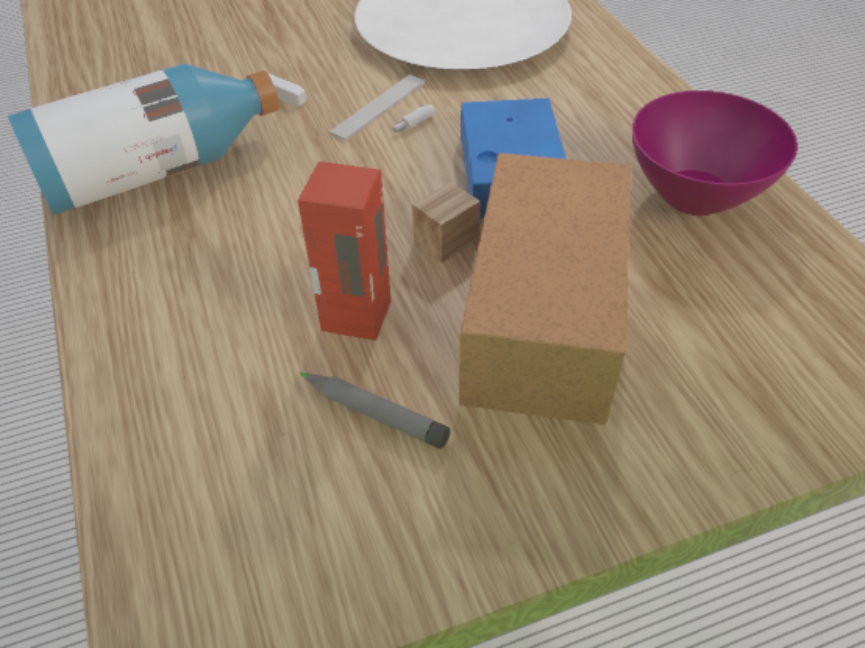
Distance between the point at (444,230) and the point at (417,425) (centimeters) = 14.0 cm
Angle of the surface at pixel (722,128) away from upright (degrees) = 31°
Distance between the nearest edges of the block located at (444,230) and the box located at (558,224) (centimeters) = 0.8 cm
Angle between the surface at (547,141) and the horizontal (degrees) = 0°
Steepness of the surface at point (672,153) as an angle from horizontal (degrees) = 51°
